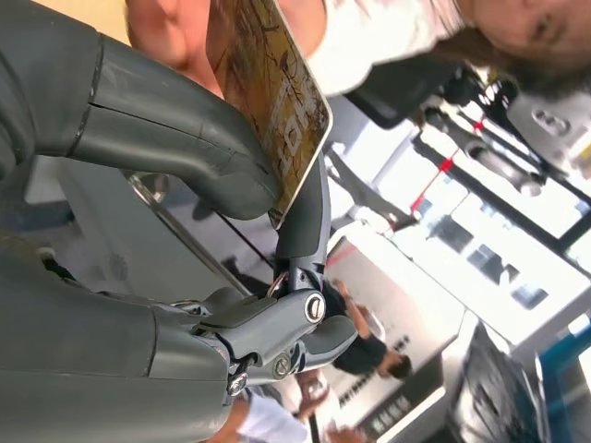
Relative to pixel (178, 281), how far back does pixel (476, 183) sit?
Roughly 4.31m farther from the camera.
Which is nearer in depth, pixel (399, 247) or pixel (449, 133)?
Pretty sure it's pixel (449, 133).
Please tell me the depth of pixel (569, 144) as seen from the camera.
1.51m from the camera.
